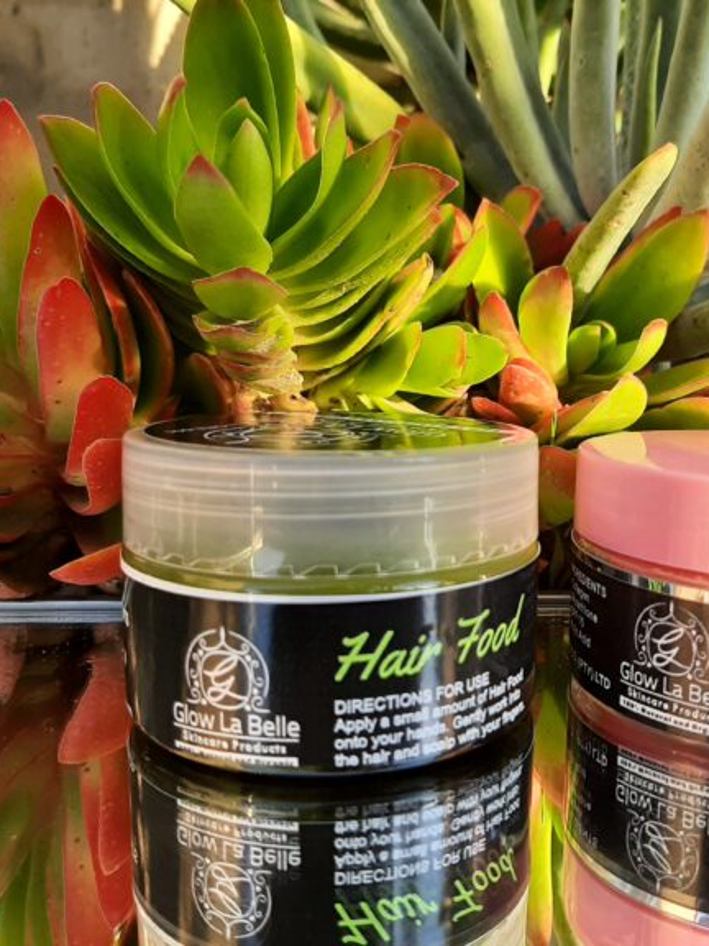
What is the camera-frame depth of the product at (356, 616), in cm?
17.2
